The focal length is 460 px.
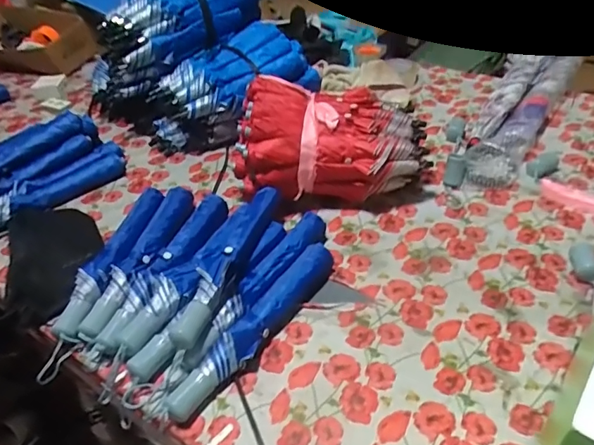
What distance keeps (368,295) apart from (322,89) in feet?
2.166

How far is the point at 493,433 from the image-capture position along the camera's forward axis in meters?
0.562

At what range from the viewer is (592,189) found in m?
0.897

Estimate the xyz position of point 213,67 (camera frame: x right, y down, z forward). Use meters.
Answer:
(-0.186, -0.344, 1.025)

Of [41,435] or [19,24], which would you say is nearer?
[41,435]

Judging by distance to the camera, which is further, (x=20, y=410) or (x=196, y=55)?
(x=20, y=410)

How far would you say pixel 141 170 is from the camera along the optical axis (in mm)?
1052

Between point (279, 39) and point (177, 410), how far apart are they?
2.761 ft

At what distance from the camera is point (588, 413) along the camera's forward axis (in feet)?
1.100

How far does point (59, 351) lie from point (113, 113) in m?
0.764

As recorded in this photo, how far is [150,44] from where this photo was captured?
1037mm

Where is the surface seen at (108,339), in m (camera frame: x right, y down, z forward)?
(-0.266, 0.164, 0.649)

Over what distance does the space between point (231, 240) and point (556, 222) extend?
1.932 feet

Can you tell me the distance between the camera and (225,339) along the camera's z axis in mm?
629

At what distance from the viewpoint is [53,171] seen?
3.212ft

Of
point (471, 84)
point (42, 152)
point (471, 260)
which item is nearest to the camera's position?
point (471, 260)

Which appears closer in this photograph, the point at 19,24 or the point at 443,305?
the point at 443,305

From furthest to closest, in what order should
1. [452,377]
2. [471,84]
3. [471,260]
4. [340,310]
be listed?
[471,84] > [471,260] > [340,310] > [452,377]

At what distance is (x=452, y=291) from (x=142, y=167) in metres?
0.725

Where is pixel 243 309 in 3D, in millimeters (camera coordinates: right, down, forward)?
(-79, 129, 685)

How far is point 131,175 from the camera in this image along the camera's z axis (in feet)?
3.402

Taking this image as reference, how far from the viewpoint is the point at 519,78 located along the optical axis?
1142 mm

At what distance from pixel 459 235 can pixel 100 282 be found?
0.619 m
